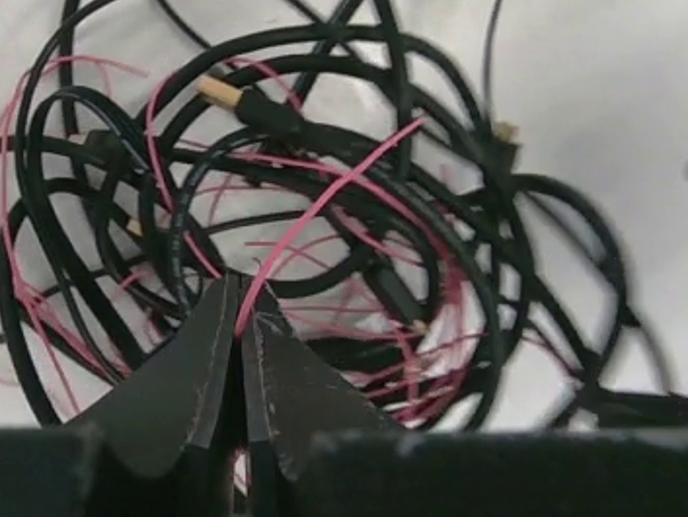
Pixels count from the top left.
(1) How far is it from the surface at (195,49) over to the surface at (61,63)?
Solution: 5.0 cm
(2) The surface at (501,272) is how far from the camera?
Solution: 27.9 cm
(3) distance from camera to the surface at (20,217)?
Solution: 26.1 cm
